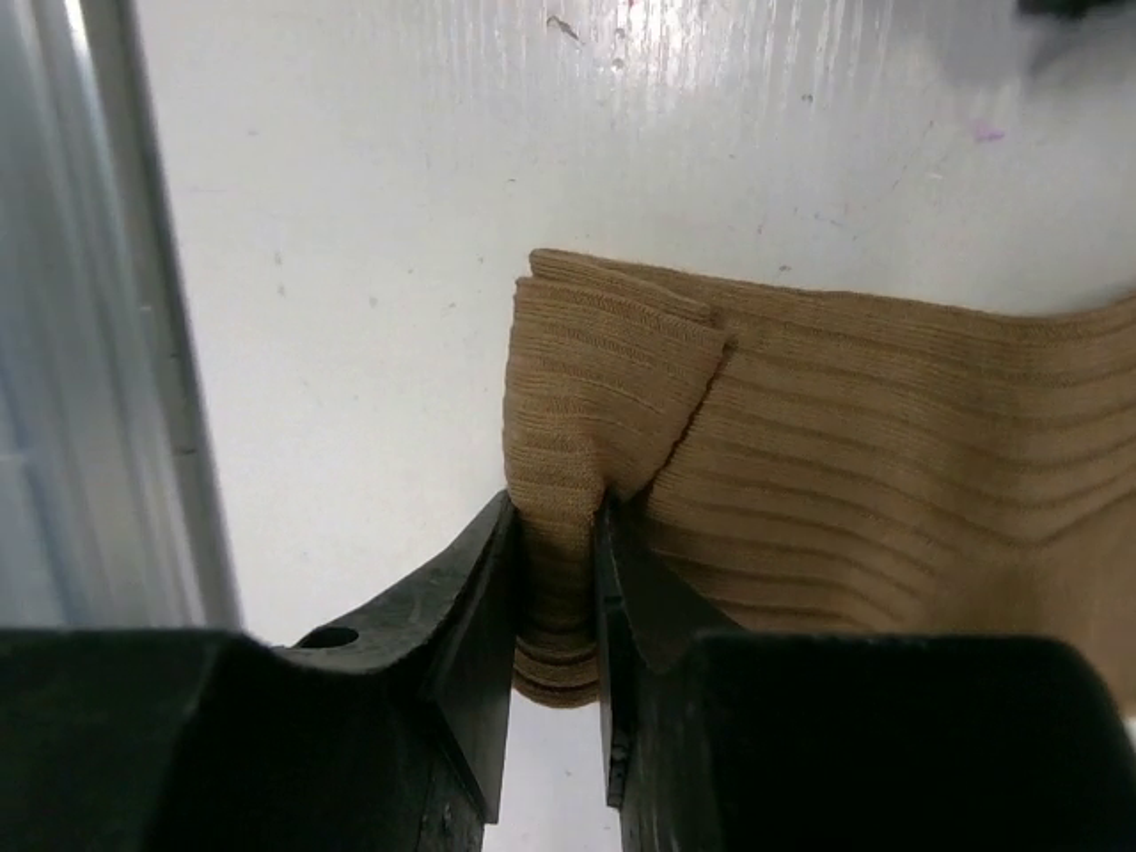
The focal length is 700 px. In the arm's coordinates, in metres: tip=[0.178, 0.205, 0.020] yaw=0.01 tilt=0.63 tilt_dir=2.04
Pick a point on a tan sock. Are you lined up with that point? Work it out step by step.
Tan sock: at (861, 462)
Spot straight below the gripper: (557, 509)
Error right in the picture ≈ 0.059 m
Error up in the picture ≈ 0.017 m
Picture right, in the arm's axes = (cos(yaw), sin(yaw)) = (cos(0.01), sin(0.01)) = (1.000, 0.010)
Picture up, in the arm's axes = (-sin(yaw), cos(yaw)) = (-0.010, 1.000)
Move = error right × picture right + error up × picture up = 0.059 × (1.000, 0.010) + 0.017 × (-0.010, 1.000) = (0.059, 0.018) m
Goal = tip + move = (0.178, 0.205) + (0.059, 0.018) = (0.237, 0.223) m
Distance to move = √(0.059² + 0.018²) = 0.062 m
Lined up (within 0.02 m)? 0.062 ≥ 0.02, so no
